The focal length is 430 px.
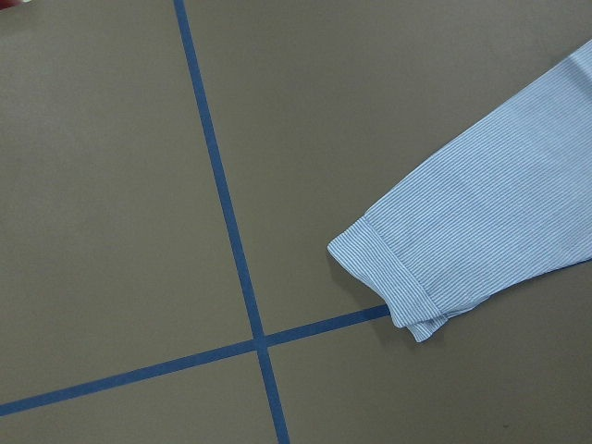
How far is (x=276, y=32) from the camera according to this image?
42.4 centimetres

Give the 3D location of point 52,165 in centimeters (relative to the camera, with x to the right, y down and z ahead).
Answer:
(-23.9, -5.8, 42.1)

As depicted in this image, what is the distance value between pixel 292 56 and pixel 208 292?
24.0 cm

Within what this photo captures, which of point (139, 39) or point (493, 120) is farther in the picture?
point (139, 39)

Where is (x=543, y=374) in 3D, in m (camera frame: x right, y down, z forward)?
(0.207, 0.126, 0.360)

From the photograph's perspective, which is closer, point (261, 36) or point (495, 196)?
point (495, 196)

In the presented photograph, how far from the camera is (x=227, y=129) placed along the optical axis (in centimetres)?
41.3

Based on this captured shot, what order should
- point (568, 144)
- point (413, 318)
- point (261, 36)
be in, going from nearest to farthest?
point (413, 318)
point (568, 144)
point (261, 36)

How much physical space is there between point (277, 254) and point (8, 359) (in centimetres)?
26.7

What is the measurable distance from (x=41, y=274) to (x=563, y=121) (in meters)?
0.504

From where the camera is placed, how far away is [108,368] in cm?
38.7

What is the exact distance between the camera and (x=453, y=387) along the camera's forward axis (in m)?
0.364

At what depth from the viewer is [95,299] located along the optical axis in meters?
0.398

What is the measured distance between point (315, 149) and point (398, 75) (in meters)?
0.106

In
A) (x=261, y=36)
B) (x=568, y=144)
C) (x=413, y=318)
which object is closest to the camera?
(x=413, y=318)

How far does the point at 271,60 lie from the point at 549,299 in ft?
1.095

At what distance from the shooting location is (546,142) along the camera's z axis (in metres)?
0.387

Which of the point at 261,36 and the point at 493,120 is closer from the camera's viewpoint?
the point at 493,120

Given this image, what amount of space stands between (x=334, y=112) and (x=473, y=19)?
6.32 inches

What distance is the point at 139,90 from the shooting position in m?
0.426

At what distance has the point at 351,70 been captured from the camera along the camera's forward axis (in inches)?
16.23

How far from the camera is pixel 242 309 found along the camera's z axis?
38.7 cm

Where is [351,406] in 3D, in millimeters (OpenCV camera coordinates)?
(47, 156, 368)
